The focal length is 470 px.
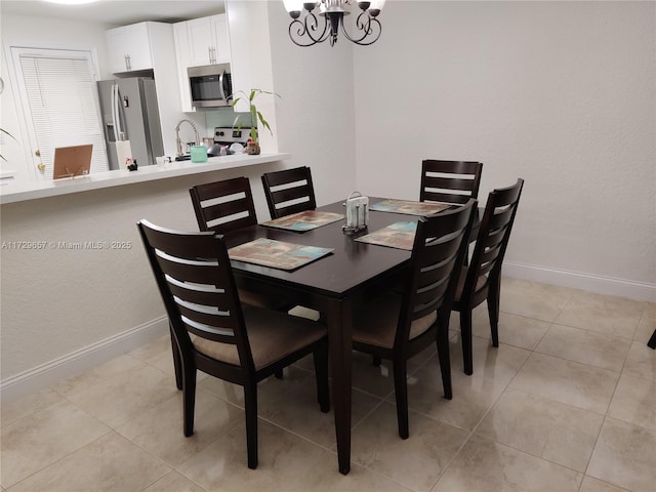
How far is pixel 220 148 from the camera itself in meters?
4.44

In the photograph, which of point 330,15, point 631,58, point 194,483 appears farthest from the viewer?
point 631,58

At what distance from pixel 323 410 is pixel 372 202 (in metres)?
1.34

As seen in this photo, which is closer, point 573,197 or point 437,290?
point 437,290

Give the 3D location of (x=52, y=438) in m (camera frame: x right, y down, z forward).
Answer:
(-1.20, 0.84, 2.05)

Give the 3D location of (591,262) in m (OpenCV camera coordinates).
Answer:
(1.87, 0.12, 3.33)

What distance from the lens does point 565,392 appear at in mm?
2242

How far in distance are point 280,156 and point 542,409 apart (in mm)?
2288

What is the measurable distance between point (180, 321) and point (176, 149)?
3688mm

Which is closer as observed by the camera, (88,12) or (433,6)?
(433,6)

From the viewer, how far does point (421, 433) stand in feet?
6.56

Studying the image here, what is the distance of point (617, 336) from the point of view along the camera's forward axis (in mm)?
2727

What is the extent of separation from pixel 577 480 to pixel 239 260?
4.95 ft

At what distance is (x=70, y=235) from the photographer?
2.44 meters

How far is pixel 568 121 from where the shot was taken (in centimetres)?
319

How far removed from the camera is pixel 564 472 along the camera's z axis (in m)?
1.75

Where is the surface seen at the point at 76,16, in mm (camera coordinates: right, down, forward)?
(-2516, -2291, 4711)

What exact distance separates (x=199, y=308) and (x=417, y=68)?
286cm

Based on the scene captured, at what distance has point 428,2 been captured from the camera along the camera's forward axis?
359 cm

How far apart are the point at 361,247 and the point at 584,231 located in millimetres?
2082

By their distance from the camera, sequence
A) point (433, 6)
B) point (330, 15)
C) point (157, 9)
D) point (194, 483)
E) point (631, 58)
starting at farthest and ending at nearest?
point (157, 9) → point (433, 6) → point (631, 58) → point (330, 15) → point (194, 483)

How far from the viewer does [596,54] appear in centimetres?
301

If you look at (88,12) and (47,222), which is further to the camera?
(88,12)
